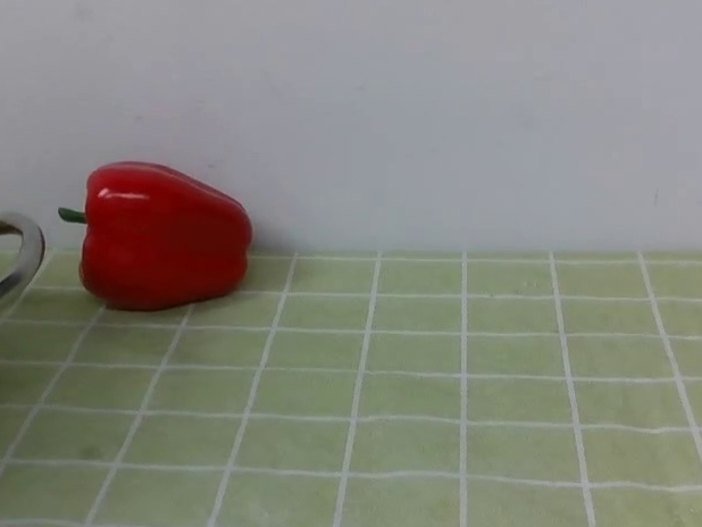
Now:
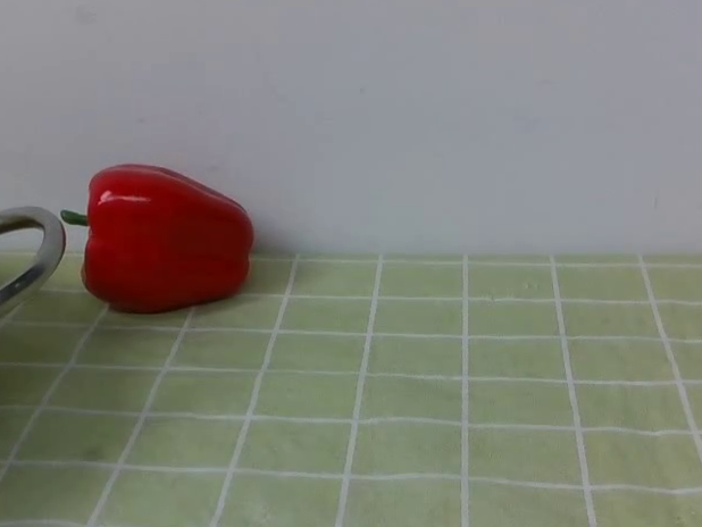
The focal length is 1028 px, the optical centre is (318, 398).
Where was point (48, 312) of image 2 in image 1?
[45, 310]
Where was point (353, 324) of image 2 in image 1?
[352, 321]
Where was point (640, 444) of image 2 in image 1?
[639, 442]
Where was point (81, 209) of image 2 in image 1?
[78, 206]
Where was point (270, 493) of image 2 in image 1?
[268, 491]
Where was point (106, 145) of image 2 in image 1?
[103, 143]
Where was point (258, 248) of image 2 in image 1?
[256, 245]
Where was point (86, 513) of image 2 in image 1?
[83, 512]
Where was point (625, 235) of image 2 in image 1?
[624, 232]
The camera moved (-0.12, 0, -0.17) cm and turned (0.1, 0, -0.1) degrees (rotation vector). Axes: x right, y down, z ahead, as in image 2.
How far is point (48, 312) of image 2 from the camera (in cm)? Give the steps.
Match in image 1: (45, 310)
Lens distortion: small
With the camera's turn undone = (45, 310) rotated by (-0.1, 0, 0.1) degrees = (45, 311)
Shift in x = 45 - 48 = -3 px, too small to triangulate
Estimated depth ≈ 55.4 cm
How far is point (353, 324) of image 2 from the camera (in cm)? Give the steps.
Match in image 1: (352, 321)
Lens distortion: small
With the camera's turn undone = (352, 321) rotated by (-0.1, 0, 0.1) degrees = (352, 323)
Shift in x = 352 - 353 = -1 px, too small to triangulate
Estimated depth ≈ 52.5 cm
